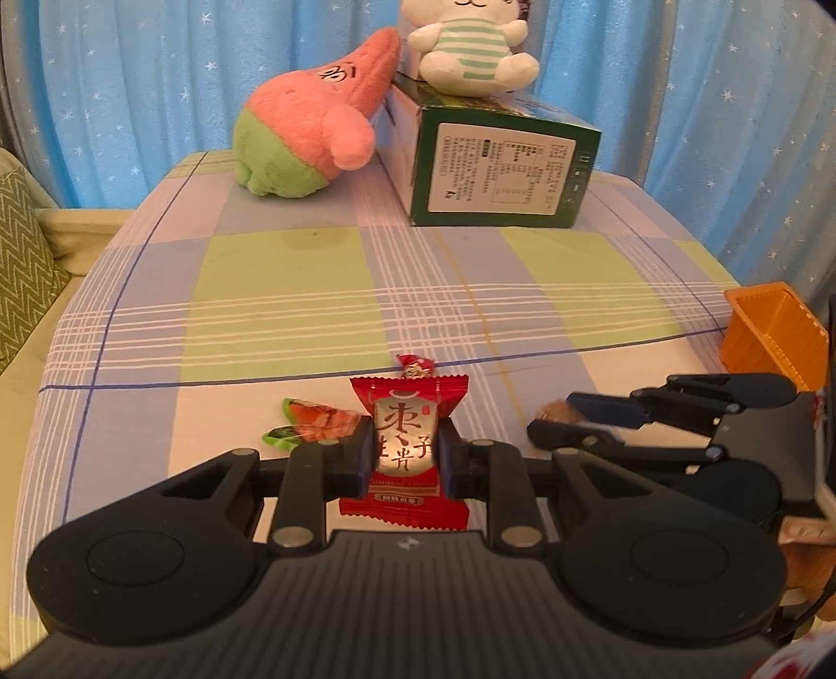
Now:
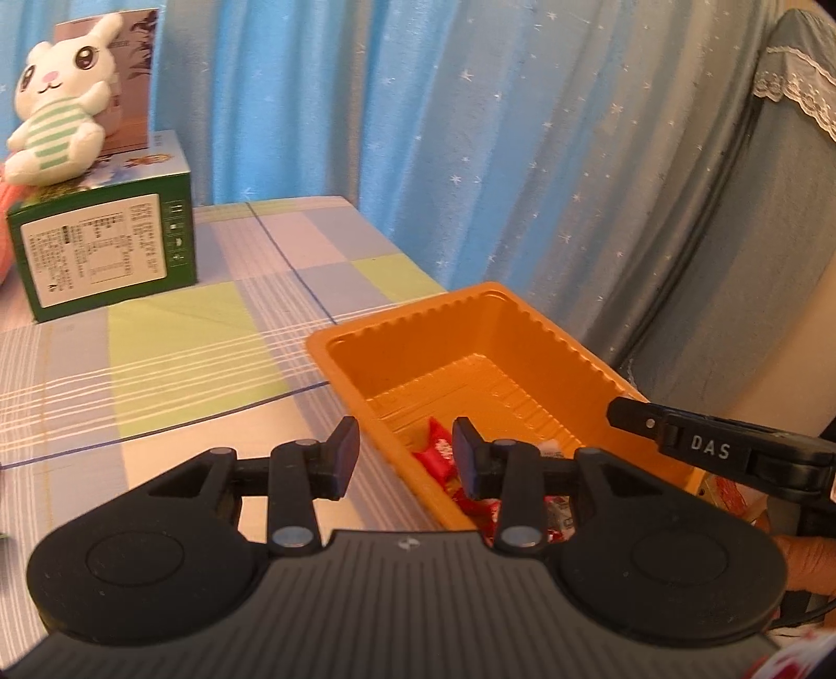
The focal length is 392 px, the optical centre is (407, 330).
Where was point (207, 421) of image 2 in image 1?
[641, 345]
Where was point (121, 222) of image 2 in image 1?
[539, 155]
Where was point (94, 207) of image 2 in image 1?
[521, 133]
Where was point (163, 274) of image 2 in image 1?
[553, 212]
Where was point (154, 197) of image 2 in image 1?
[573, 143]
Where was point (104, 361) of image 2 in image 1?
[528, 277]
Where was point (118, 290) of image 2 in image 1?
[510, 215]
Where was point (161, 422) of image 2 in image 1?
[608, 340]
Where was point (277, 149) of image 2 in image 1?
hidden
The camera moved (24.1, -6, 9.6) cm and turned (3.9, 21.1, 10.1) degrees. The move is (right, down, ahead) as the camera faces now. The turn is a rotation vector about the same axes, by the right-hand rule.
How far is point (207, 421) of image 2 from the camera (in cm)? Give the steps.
Match in image 1: (641, 345)
Lens distortion: too large to triangulate
Depth by eye: about 26.5 cm
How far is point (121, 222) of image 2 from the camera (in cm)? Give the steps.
Match in image 1: (539, 155)
Lens distortion: too large to triangulate
Depth by eye: about 29.1 cm
